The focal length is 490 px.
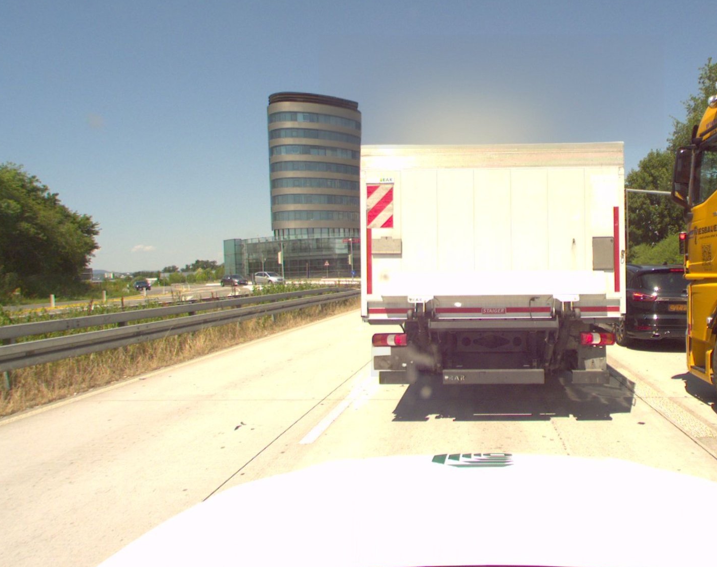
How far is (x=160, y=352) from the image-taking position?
375 inches

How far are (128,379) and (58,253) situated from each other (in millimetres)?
42669

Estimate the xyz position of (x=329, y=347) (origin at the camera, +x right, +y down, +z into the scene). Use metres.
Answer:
(-0.49, 1.27, 10.40)

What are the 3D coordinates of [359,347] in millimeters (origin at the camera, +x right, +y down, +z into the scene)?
(119, 1270, 10177)

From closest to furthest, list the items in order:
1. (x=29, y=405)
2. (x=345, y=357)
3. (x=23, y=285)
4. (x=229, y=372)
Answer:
(x=29, y=405) → (x=229, y=372) → (x=345, y=357) → (x=23, y=285)

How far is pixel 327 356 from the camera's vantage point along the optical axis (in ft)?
30.5

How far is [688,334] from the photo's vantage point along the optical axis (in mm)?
5063

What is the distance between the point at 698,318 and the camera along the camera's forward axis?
485 cm

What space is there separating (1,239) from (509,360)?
126 ft

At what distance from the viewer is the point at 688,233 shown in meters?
5.16

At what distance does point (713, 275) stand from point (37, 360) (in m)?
8.30

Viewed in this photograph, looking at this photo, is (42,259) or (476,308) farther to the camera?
(42,259)

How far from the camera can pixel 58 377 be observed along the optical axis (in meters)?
7.92

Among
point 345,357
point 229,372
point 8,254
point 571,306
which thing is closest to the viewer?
point 571,306

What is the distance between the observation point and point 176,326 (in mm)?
10416

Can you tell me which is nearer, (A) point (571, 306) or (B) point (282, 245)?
(A) point (571, 306)

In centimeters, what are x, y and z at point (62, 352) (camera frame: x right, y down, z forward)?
(-388, 91, 781)

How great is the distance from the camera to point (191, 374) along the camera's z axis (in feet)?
27.2

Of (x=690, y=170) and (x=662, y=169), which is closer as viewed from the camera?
(x=690, y=170)

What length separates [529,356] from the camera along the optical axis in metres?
4.92

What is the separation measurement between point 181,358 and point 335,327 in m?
4.90

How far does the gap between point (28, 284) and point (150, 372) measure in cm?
3300

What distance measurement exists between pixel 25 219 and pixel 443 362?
41938mm
